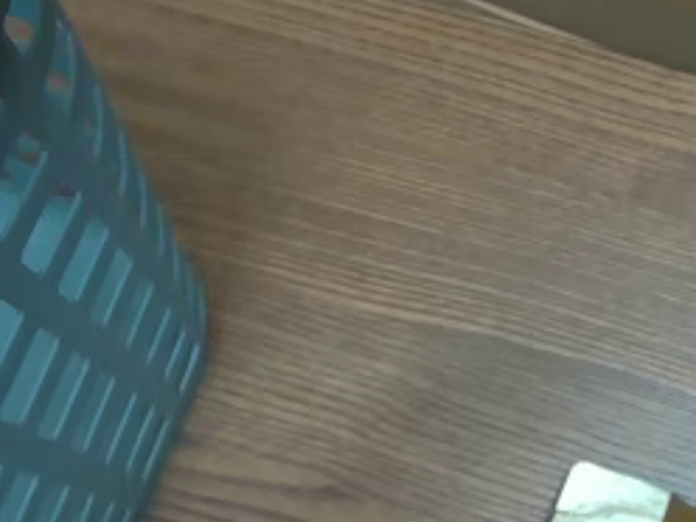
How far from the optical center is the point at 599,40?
483 mm

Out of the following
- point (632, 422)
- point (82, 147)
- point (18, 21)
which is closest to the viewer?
point (18, 21)

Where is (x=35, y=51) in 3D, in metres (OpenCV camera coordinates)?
(-0.069, -0.047, 0.226)

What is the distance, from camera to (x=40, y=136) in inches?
9.32

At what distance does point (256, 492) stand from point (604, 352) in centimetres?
16.7

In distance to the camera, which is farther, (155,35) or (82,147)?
(155,35)

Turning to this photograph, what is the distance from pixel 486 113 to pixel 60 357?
0.864 ft

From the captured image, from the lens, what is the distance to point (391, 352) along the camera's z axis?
42.5cm

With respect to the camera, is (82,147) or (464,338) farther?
(464,338)

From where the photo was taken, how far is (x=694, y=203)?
1.399 feet

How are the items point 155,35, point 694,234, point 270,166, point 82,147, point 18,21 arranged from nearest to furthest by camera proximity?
point 18,21
point 82,147
point 694,234
point 270,166
point 155,35

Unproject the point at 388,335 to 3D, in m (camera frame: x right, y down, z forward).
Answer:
(0.020, 0.035, 0.428)

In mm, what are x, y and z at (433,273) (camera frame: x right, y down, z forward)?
(42, 6, 436)

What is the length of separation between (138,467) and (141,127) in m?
0.20

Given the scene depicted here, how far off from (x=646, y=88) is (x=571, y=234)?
93mm

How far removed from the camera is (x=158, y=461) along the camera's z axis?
38.3cm

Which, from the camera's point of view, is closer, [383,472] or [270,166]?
[383,472]

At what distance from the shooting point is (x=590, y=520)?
363mm

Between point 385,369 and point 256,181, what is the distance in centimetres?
11.9

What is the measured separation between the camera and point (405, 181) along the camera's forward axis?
1.505ft

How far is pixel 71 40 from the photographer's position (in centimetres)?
24.9

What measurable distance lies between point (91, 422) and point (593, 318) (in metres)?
0.22

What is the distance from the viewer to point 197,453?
422mm
